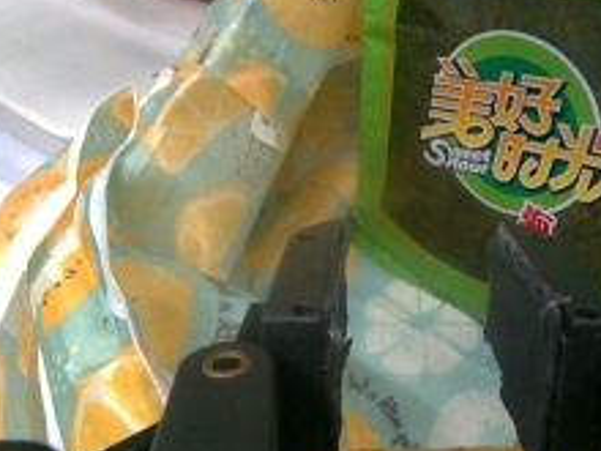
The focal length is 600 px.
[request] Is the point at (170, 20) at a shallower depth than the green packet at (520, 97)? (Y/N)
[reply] N
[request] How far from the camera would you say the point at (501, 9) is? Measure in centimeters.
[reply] approximately 14.1 cm
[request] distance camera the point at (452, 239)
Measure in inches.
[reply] approximately 7.4 in
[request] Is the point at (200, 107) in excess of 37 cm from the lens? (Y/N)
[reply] N
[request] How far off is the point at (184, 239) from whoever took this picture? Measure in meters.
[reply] approximately 0.160 m
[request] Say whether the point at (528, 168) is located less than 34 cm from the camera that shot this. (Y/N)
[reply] Y
